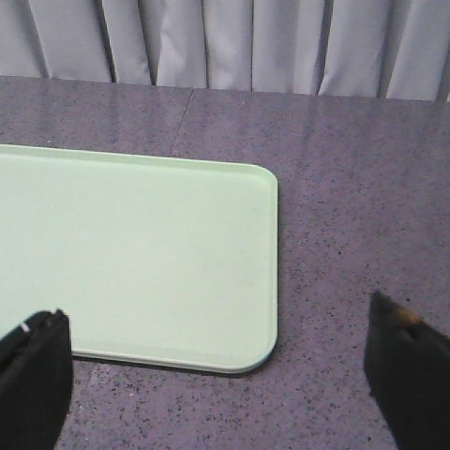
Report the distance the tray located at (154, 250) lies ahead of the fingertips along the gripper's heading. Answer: The tray located at (154, 250) is 0.279m ahead.
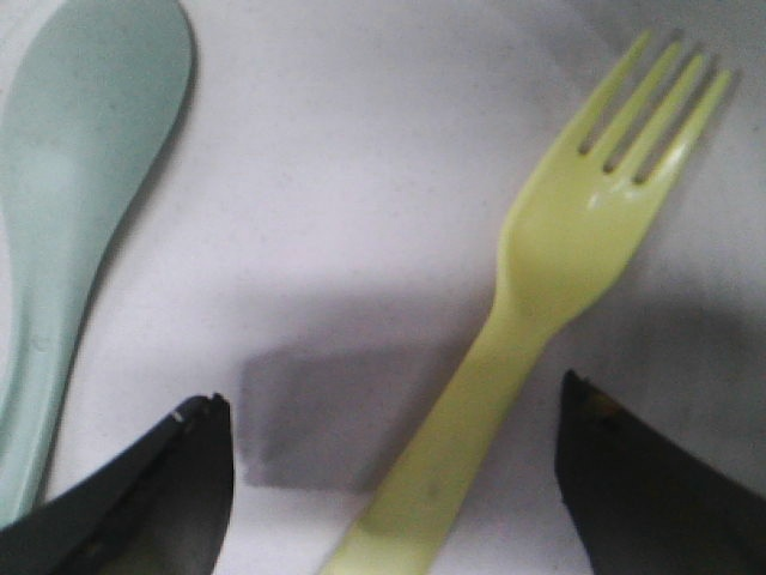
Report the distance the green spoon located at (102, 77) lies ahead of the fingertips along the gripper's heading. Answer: The green spoon located at (102, 77) is 0.034m ahead.
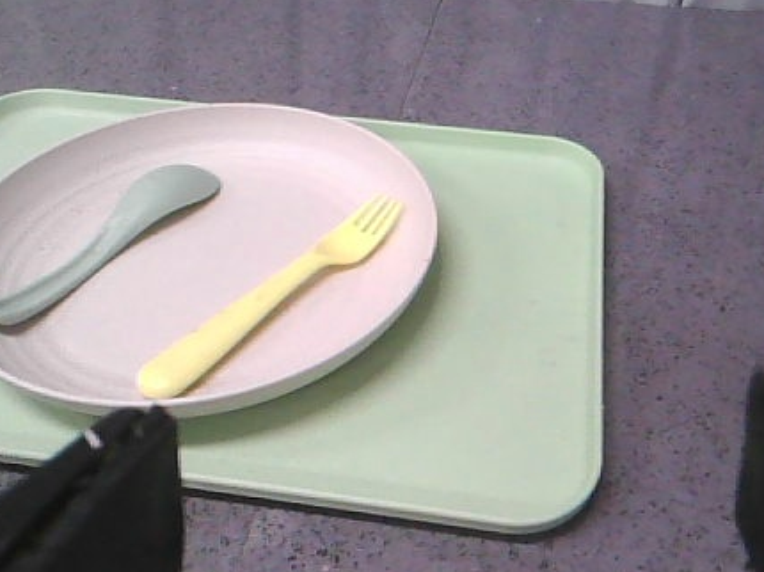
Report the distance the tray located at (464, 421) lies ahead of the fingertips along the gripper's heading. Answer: The tray located at (464, 421) is 0.210m ahead.
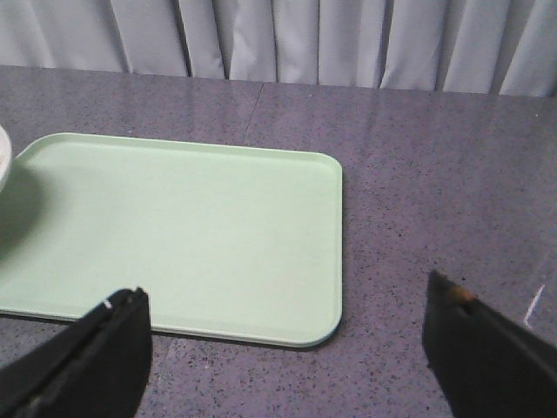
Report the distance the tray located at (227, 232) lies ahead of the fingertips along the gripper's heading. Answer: The tray located at (227, 232) is 0.279m ahead.
